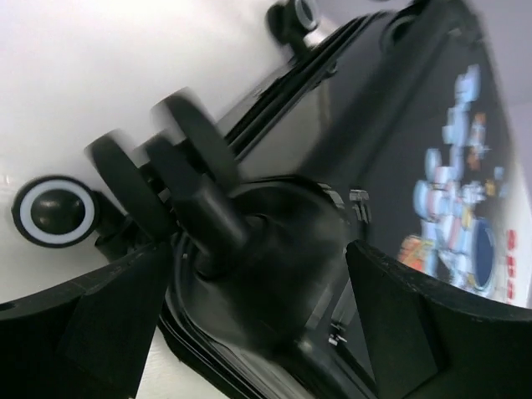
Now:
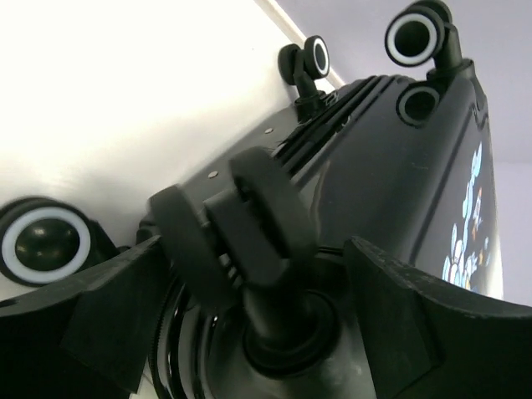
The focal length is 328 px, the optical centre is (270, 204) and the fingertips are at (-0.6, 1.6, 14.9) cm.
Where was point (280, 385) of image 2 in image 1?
[223, 288]
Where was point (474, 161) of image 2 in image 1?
[464, 85]
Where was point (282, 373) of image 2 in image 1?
[222, 276]
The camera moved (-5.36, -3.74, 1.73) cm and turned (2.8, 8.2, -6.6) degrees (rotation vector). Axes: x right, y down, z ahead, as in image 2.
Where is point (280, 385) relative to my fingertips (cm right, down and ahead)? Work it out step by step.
Match in image 1: (223, 288)
Lens distortion: small
Corrected for the turn = (223, 288) rotated by (-2.8, -8.2, 6.6) degrees = (162, 299)
Parallax in x = 162 - 280 = -118 px
Pixels from centre = 162 - 270 = -108 px
Depth = (focal length × move right - pixels from centre × move ahead) / parallax = (328 × (-5.36) - (-108) × 1.73) / (-118) = (-1758.08 - (-186.84)) / (-118) = -1571.24 / (-118) = 13.3 cm
Right of the camera = (x - centre x) × depth / focal length = (280 - 270) × 13.3 / 328 = 0.4 cm
Down from the camera = (y - centre y) × depth / focal length = (385 - 204) × 13.3 / 328 = 7.3 cm
From the fingertips = (right, down, depth) - fingertips = (0.4, 7.3, 13.3) - (-0.6, 1.6, 14.9) = (1.0, 5.7, -1.6) cm
Between the fingers? no
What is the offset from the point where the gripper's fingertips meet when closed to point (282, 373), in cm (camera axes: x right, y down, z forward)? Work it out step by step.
Match in image 1: (222, 276)
Lens distortion: small
Corrected for the turn = (222, 276) rotated by (-2.8, -8.2, 6.6) degrees = (162, 287)
Parallax in x = 162 - 282 = -120 px
Pixels from centre = 162 - 270 = -108 px
Depth = (focal length × move right - pixels from centre × move ahead) / parallax = (328 × (-5.36) - (-108) × 1.73) / (-120) = (-1758.08 - (-186.84)) / (-120) = -1571.24 / (-120) = 13.1 cm
Right of the camera = (x - centre x) × depth / focal length = (282 - 270) × 13.1 / 328 = 0.5 cm
Down from the camera = (y - centre y) × depth / focal length = (373 - 204) × 13.1 / 328 = 6.7 cm
From the fingertips = (right, down, depth) - fingertips = (0.5, 6.7, 13.1) - (-0.6, 1.6, 14.9) = (1.1, 5.1, -1.8) cm
Between the fingers? no
